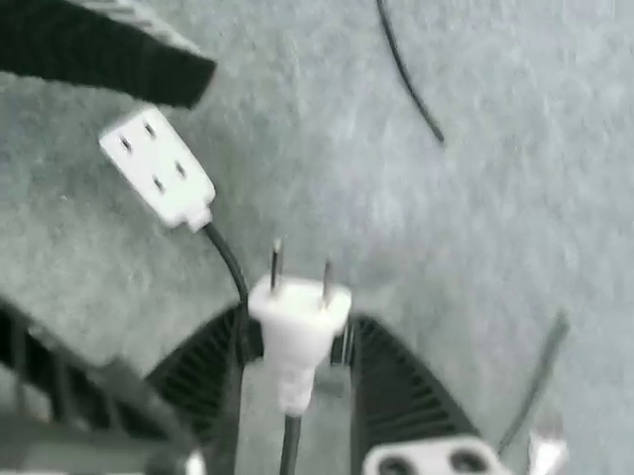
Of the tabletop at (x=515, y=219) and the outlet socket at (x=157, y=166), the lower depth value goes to the outlet socket.
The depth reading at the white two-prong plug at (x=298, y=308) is 11 centimeters.
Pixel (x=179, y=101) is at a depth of 11 centimeters.
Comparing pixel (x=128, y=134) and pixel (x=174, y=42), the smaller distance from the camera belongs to pixel (x=174, y=42).
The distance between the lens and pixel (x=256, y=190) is 24 centimeters.
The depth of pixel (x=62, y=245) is 21 centimeters.
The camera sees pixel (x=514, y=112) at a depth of 29 centimeters.
